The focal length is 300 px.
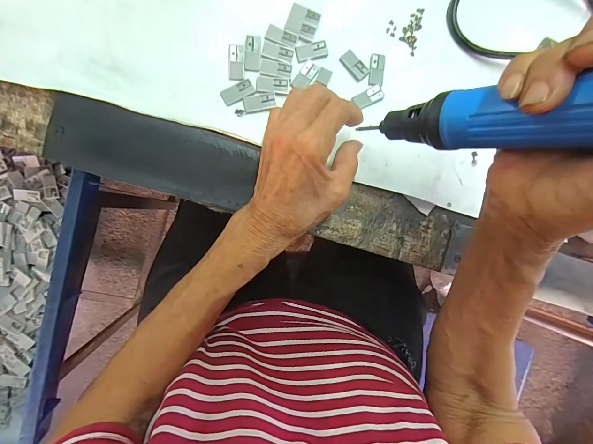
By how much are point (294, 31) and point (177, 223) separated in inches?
10.81

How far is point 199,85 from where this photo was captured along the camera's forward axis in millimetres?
251

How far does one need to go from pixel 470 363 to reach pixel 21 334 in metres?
0.491

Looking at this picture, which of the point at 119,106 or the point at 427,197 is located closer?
the point at 119,106

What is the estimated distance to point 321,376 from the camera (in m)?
0.241

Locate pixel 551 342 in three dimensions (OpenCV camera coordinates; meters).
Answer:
(0.937, 0.443, 1.103)

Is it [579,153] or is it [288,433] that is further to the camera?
[288,433]

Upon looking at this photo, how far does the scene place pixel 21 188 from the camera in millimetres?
356

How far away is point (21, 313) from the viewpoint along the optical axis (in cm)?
36.4

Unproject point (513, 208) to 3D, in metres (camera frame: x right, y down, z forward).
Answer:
(0.114, -0.007, 0.158)

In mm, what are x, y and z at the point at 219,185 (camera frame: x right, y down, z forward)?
(-63, -30, 247)

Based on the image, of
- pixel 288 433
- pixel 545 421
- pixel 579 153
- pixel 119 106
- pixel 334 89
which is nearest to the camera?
pixel 579 153

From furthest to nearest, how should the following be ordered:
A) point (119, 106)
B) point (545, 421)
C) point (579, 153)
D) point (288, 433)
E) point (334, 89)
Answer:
1. point (545, 421)
2. point (334, 89)
3. point (119, 106)
4. point (288, 433)
5. point (579, 153)

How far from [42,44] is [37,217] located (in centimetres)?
21.8

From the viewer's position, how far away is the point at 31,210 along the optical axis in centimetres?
35.8

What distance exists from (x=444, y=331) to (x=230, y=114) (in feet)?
0.836

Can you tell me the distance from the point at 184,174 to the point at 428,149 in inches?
8.57

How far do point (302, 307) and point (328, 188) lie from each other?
17.3 centimetres

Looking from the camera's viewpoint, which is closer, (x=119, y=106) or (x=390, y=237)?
(x=119, y=106)

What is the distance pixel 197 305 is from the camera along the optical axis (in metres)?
0.220

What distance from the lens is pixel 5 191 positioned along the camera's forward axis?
35.4 centimetres

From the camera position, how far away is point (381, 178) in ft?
0.896

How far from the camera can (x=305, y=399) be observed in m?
0.221
